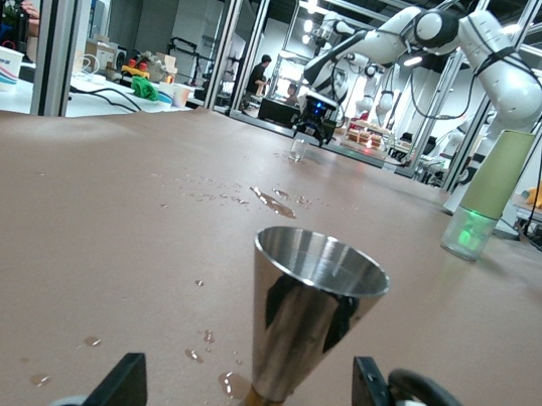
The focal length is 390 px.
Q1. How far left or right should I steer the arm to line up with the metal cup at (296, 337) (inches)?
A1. 0.7 in right

